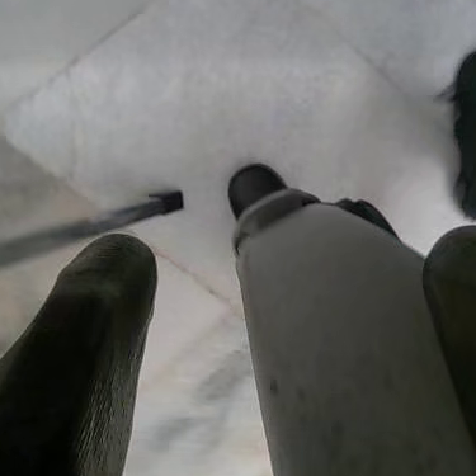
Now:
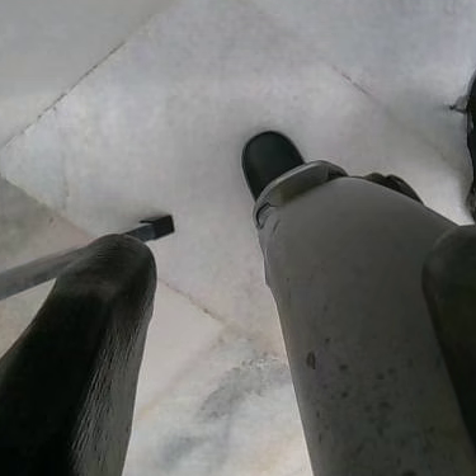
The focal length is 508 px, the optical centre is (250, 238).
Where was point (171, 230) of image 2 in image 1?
[181, 206]
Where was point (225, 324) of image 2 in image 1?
[229, 305]
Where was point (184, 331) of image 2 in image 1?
[187, 311]
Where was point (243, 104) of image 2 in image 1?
[262, 82]
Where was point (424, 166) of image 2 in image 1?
[439, 157]
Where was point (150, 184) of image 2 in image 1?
[161, 158]
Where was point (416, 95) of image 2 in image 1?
[437, 84]
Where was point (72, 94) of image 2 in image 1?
[87, 59]
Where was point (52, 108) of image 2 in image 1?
[65, 73]
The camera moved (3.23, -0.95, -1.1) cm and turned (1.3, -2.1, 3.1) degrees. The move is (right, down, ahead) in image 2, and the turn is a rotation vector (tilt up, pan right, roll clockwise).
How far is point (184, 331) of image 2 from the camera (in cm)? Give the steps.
Same point in image 1: (187, 311)
Lens distortion: small
With the camera's turn undone = (187, 311) rotated by (-1.3, 2.1, -3.1) degrees = (210, 325)
Parallax in x = 210 - 184 = 26 px
Pixels from centre = 210 - 250 = -40 px
Depth = (focal length * move right - pixels from centre * move ahead) / parallax = (508 * 3.23 - (-40) * (-1.1)) / 26 = (1640.84 - 44) / 26 = 1596.84 / 26 = 61.4 cm
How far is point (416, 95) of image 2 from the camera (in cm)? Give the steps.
Same point in image 1: (437, 84)
Lens distortion: small
With the camera's turn undone = (437, 84) rotated by (-1.3, 2.1, -3.1) degrees = (449, 84)
Parallax in x = 449 - 416 = 33 px
Pixels from centre = 449 - 250 = 199 px
Depth = (focal length * move right - pixels from centre * move ahead) / parallax = (508 * 3.23 - 199 * (-1.1)) / 33 = (1640.84 - (-218.9)) / 33 = 1859.74 / 33 = 56.4 cm
